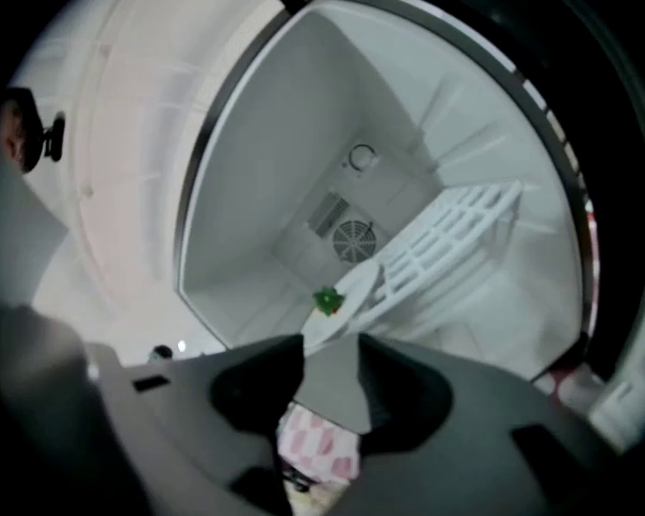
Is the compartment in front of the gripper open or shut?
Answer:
It is open, with its interior in view.
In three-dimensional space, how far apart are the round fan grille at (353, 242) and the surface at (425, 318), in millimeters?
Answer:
Around 232 mm.
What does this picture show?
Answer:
A gripper's view into a pale, mostly empty compartment, like a fridge, with a white slatted rack and a small green object on a white plate-like surface.
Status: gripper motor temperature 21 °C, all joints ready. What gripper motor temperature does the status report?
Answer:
21 °C
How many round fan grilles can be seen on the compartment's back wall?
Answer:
There is one round fan grille.
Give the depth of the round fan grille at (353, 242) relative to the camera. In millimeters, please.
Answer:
Around 287 mm.
